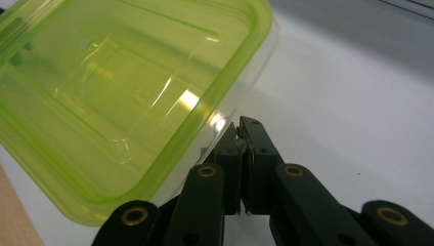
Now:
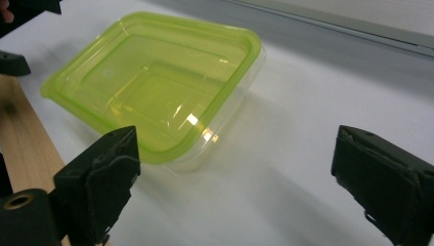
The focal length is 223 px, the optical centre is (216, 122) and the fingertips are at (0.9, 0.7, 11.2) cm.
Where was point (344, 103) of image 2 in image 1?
[376, 105]
